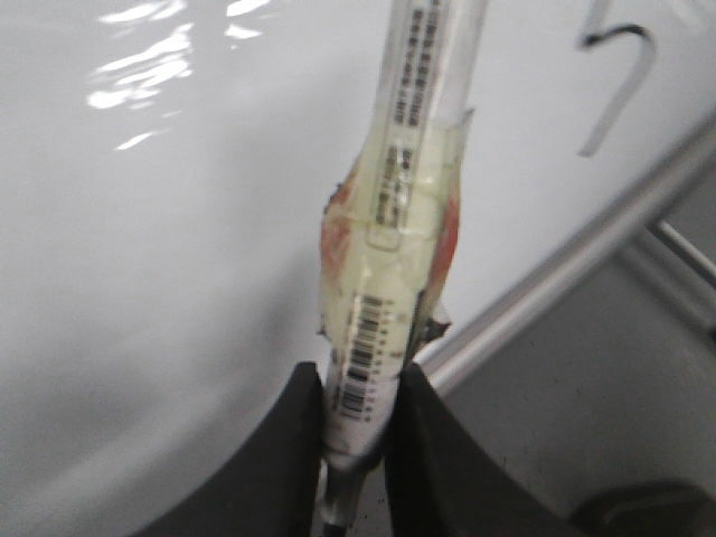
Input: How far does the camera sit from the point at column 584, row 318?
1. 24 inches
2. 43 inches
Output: 2
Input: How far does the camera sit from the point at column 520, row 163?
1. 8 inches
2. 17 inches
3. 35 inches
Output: 1
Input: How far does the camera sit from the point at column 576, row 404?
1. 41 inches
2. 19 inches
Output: 1
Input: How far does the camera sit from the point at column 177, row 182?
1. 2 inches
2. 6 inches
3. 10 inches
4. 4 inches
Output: 2
